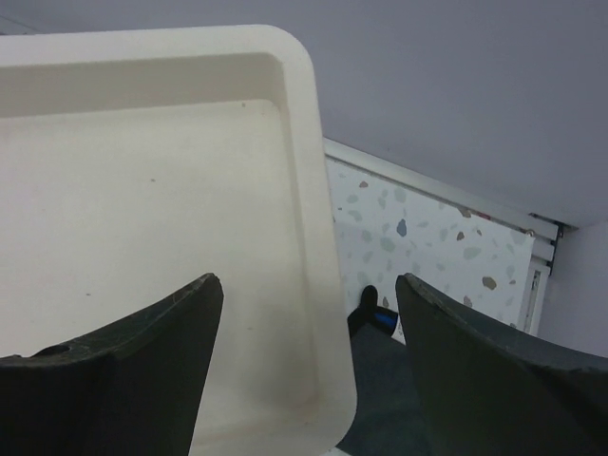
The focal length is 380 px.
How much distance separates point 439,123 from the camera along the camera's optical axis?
0.388m

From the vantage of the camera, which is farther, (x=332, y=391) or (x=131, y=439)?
(x=332, y=391)

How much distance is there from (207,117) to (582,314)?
18.38 inches

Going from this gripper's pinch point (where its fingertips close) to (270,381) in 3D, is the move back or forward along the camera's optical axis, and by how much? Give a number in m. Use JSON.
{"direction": "forward", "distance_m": 0.026}

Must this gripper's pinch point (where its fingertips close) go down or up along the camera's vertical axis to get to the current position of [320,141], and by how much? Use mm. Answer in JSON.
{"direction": "up", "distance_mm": 61}

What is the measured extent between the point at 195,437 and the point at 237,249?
86mm

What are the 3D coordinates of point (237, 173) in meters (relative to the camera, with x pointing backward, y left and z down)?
(-0.192, 0.038, -0.031)

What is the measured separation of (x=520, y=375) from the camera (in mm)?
60

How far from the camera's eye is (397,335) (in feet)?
1.349

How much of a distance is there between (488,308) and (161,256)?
15.46 inches

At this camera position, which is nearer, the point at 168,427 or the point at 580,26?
the point at 168,427

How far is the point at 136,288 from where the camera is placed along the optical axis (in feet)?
0.579

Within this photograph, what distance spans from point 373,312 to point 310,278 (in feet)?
0.884

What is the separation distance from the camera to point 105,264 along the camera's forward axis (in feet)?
0.581

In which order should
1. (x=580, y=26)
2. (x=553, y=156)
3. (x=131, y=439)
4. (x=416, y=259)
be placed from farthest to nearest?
(x=416, y=259) → (x=553, y=156) → (x=580, y=26) → (x=131, y=439)

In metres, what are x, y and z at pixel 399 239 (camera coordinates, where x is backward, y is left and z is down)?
(-0.448, -0.105, 0.007)

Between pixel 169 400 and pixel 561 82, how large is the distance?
13.42 inches

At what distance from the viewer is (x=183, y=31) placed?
6.93 inches

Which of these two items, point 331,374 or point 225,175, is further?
point 225,175

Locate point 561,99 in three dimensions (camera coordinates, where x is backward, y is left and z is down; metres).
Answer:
(-0.302, -0.205, -0.110)

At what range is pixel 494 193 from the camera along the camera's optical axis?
0.474 metres

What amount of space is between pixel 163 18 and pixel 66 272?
0.320 meters

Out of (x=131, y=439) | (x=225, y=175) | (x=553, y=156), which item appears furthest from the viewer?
(x=553, y=156)

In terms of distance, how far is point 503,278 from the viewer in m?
0.451

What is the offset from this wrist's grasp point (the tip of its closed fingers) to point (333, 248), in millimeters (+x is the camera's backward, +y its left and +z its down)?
(-19, -11, -11)

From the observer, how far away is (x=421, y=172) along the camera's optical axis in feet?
1.594

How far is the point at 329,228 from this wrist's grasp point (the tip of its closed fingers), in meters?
0.029
